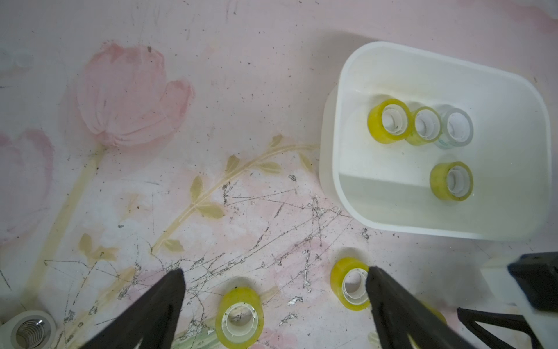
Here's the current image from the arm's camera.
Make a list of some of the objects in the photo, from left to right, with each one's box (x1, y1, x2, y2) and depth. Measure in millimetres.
yellow tape roll: [215, 287, 264, 349], 195 mm
white plastic bin: [319, 42, 551, 240], 244 mm
yellow tape roll: [330, 257, 370, 311], 215 mm
yellow tape roll: [367, 99, 411, 144], 251 mm
yellow tape roll: [405, 107, 442, 146], 256 mm
yellow tape roll: [430, 162, 473, 201], 249 mm
clear tape roll: [435, 108, 474, 149], 255 mm

